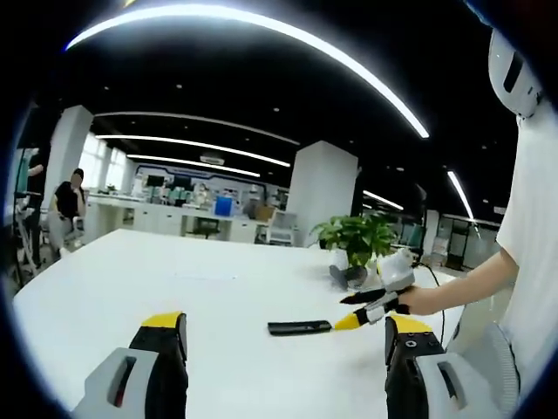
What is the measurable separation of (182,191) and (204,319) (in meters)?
4.003

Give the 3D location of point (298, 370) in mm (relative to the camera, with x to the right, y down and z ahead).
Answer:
(17, 253, 244)

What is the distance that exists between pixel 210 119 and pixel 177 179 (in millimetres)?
1837

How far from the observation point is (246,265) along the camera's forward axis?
0.755 m

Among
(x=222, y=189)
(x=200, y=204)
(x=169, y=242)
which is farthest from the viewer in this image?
(x=222, y=189)

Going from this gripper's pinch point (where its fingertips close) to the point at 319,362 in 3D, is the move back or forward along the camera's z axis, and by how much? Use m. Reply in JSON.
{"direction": "forward", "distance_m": 0.144}

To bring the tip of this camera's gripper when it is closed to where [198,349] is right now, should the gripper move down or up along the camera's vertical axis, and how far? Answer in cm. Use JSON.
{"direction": "down", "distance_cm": 17.2}

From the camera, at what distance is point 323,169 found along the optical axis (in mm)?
2579

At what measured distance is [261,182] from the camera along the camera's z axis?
4346 mm

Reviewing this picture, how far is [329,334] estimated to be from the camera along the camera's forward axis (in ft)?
1.193

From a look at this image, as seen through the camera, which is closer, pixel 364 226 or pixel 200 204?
pixel 364 226

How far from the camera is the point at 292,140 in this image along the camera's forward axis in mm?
2924

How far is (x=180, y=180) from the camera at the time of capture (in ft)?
11.654

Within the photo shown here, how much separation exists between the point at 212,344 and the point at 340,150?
2932 mm

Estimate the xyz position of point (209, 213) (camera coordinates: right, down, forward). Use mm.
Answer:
(-1122, -142, 2463)

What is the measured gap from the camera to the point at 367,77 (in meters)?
1.066

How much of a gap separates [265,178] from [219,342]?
4.322m

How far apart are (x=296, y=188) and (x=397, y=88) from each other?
218.8cm

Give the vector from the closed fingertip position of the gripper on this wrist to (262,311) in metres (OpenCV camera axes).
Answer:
(-0.063, 0.173, 0.307)

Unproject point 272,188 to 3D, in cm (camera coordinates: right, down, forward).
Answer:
(-37.7, -80.9, 428.9)

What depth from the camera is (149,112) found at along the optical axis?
191.7cm

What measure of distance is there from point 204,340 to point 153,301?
0.175 meters

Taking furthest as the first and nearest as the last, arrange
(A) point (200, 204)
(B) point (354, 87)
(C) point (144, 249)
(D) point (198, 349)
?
(A) point (200, 204), (B) point (354, 87), (C) point (144, 249), (D) point (198, 349)

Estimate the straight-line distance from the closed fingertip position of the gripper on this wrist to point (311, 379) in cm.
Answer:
23.4

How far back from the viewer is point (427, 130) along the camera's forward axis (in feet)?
4.798

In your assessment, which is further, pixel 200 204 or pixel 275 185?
pixel 275 185

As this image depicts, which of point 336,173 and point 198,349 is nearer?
point 198,349
